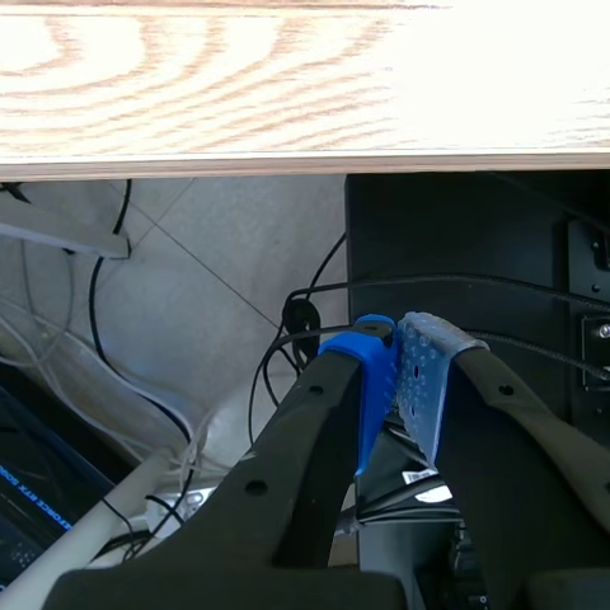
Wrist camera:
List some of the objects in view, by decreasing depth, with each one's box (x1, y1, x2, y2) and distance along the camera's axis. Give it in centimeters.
black cable: [94, 530, 151, 559], 79.4 cm
black cable: [358, 475, 445, 516], 34.3 cm
black cable: [358, 503, 460, 524], 34.1 cm
black cable: [383, 427, 428, 466], 33.4 cm

